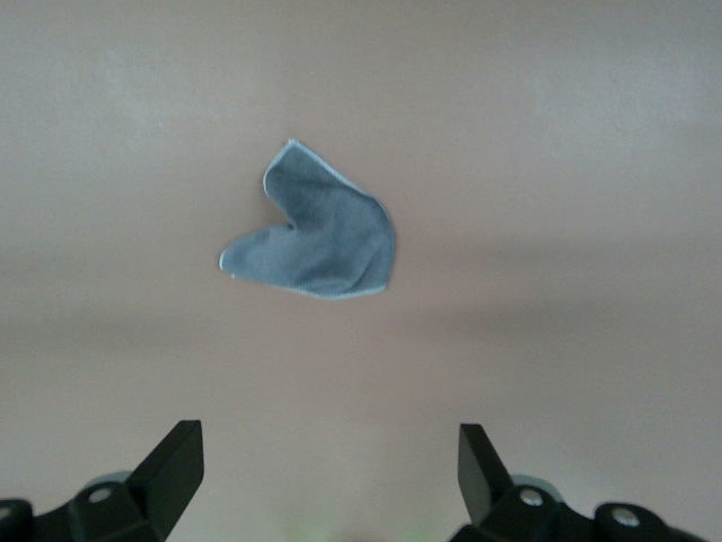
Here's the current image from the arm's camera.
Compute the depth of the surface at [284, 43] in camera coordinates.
about 48.6 centimetres
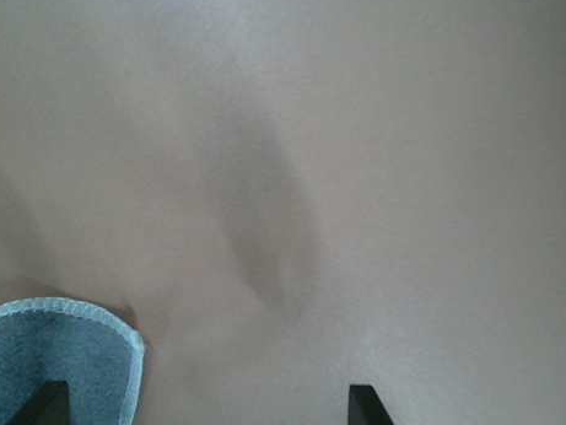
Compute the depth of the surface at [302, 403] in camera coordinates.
about 20.7 centimetres
